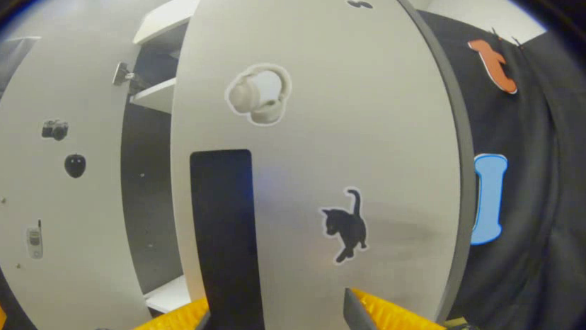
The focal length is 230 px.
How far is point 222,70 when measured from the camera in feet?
0.485

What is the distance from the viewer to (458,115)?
17.7 cm

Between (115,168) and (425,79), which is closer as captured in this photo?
(425,79)

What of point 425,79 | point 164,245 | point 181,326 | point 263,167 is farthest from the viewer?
point 164,245

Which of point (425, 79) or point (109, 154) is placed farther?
point (109, 154)

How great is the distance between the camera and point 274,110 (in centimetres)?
15.0

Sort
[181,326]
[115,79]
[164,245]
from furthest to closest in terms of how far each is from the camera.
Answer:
[164,245] > [115,79] > [181,326]

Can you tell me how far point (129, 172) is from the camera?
33.0 cm

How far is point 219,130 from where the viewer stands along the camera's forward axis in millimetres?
142

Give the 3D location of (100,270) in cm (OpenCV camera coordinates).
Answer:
(-30.2, 16.9, 21.5)

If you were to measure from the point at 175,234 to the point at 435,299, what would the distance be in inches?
19.34

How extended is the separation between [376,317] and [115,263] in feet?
1.269

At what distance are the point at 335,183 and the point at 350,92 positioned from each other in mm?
79

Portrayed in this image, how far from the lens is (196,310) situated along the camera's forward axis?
0.098 m

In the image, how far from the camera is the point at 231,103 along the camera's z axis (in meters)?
0.146

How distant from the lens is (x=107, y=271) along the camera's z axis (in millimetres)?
230

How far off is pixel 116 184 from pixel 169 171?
0.497ft

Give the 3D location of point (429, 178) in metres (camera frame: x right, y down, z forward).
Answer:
(0.113, 0.008, 0.164)

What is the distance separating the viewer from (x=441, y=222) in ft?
0.531

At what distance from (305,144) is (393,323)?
0.134m

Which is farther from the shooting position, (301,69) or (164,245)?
(164,245)

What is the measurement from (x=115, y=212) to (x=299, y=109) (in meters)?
0.345

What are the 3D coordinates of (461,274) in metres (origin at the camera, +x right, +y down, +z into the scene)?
(0.182, 0.118, 0.161)
